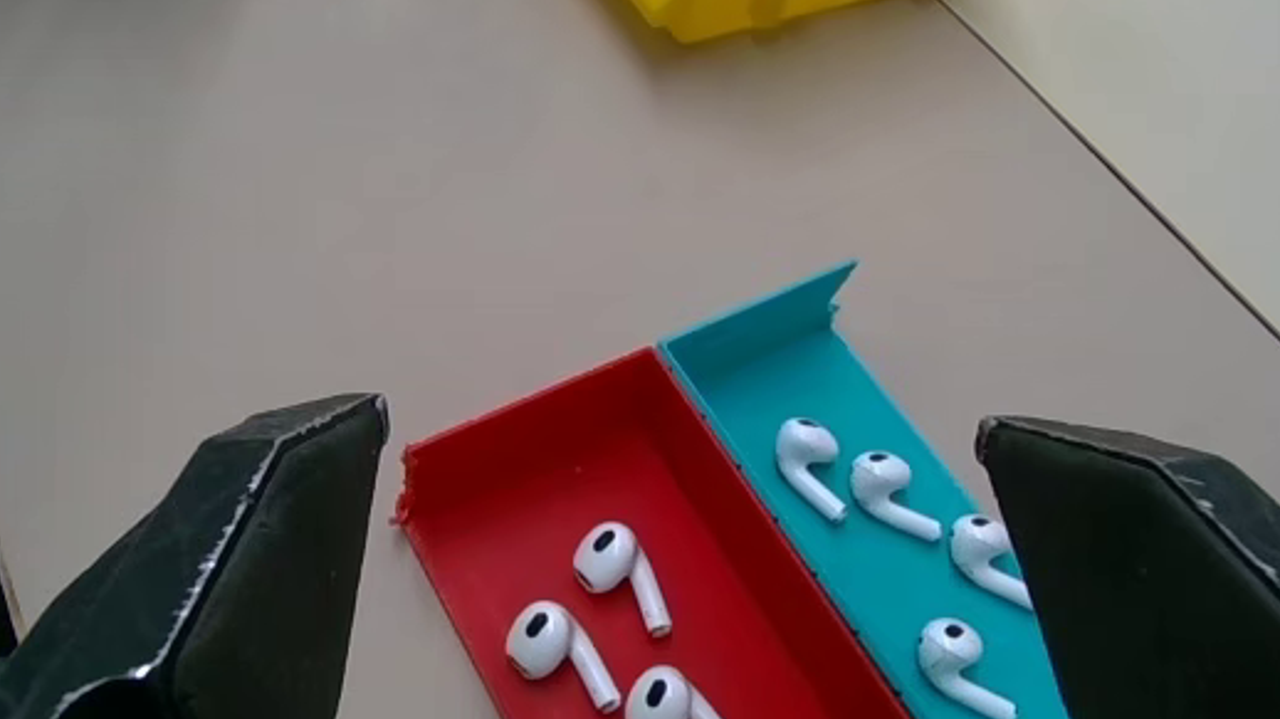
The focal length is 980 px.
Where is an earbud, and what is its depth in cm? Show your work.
Location: (947, 643)
Endpoints: (933, 621), (982, 715)
Size in pixels = √((982 − 933)² + (715 − 621)²) = 106 px
Real size ≈ 2.6 cm
Depth = focal length × real size / size in pixels = 980 × 2.6 / 106 = 24.0 cm
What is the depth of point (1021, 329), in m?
0.318
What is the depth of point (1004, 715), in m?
0.243
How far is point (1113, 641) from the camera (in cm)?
7.9
